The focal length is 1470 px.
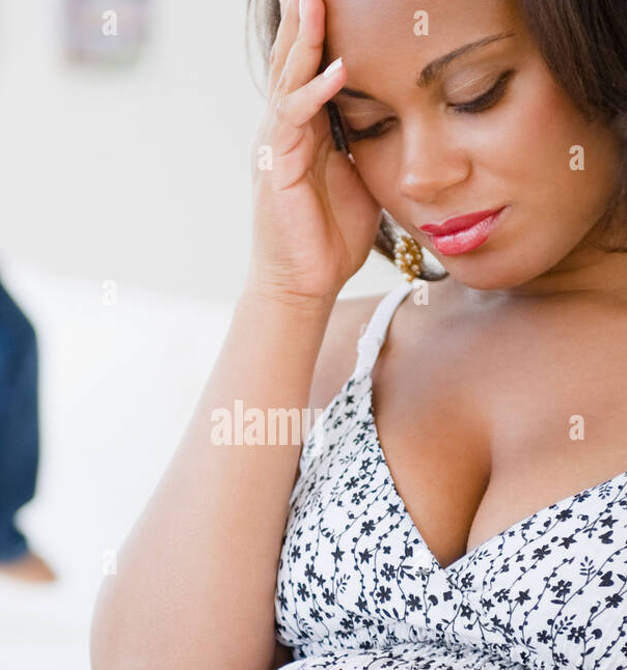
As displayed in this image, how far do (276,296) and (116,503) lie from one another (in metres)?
1.37

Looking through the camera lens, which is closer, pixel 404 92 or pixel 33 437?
pixel 404 92

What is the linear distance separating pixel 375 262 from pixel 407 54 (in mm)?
2057

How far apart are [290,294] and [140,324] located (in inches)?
53.5

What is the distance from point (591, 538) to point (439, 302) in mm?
304

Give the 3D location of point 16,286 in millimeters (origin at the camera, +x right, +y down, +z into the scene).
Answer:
(-545, -88, 2691)

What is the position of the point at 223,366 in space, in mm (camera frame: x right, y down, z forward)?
(-63, 22, 1030)

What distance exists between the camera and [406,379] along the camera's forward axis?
3.55 feet

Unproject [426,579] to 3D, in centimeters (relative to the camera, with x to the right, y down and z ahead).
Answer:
(7, 15, 92)

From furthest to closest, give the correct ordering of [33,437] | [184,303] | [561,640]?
[33,437] > [184,303] > [561,640]

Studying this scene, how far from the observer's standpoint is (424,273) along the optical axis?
117 centimetres

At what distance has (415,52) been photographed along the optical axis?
0.93m

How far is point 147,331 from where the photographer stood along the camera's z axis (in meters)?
2.34

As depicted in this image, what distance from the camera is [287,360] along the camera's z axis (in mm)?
1017

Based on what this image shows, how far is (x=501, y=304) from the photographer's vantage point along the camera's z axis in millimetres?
1096

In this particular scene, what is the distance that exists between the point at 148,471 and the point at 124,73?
1.45 meters

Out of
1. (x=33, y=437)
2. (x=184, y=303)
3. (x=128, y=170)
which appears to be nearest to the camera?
(x=184, y=303)

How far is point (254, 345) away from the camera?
102 cm

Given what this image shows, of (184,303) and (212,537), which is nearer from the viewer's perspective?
(212,537)

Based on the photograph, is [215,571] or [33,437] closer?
[215,571]

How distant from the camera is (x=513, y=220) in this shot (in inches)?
37.8

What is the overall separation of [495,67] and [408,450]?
261mm

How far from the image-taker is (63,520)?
2.41m
